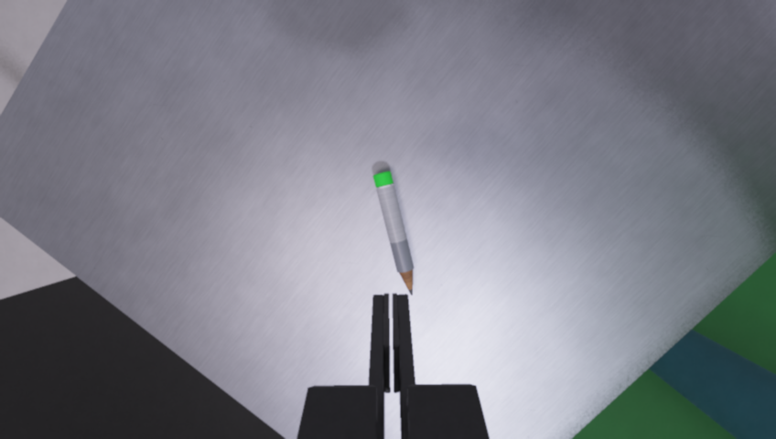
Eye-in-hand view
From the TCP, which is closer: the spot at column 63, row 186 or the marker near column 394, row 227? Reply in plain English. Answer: The marker near column 394, row 227 is nearer.
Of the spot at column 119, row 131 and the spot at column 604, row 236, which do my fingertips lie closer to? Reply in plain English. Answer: Should be the spot at column 604, row 236.
